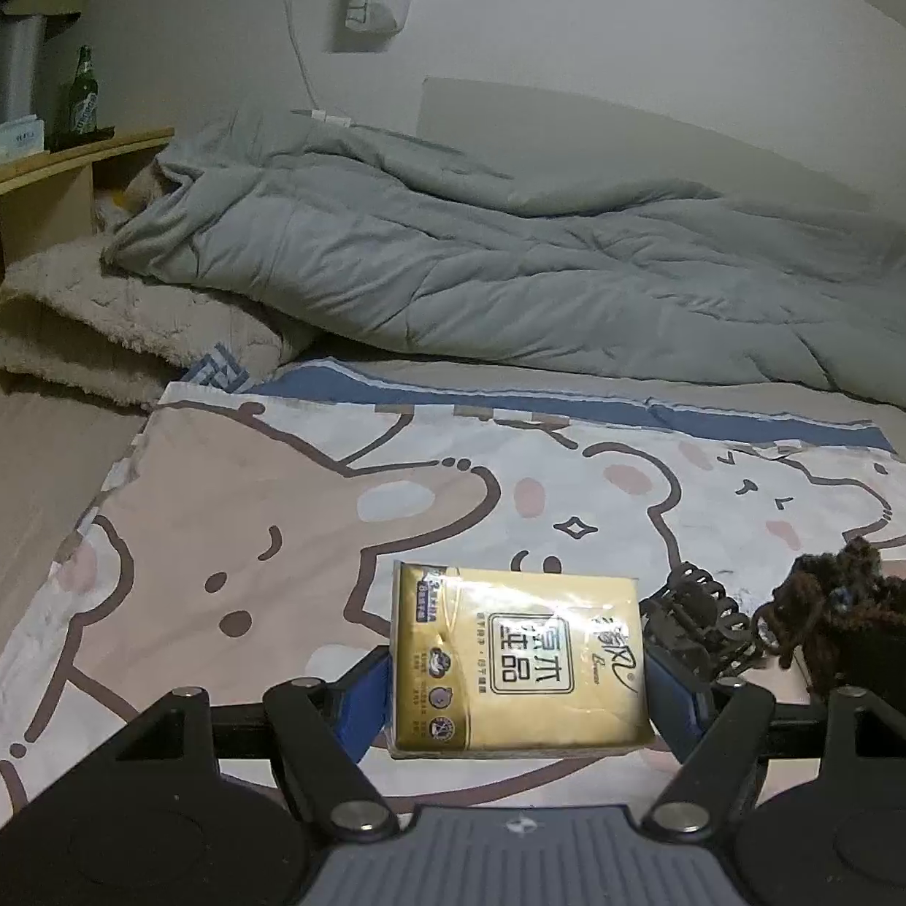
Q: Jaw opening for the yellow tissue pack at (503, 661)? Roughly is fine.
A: 6 cm
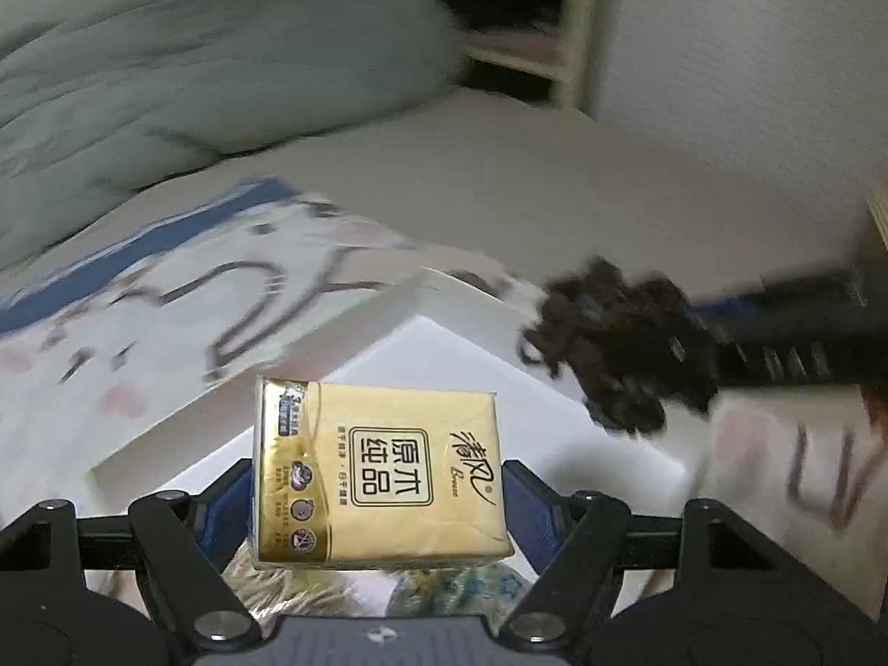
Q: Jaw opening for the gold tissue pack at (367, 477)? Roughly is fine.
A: 6 cm
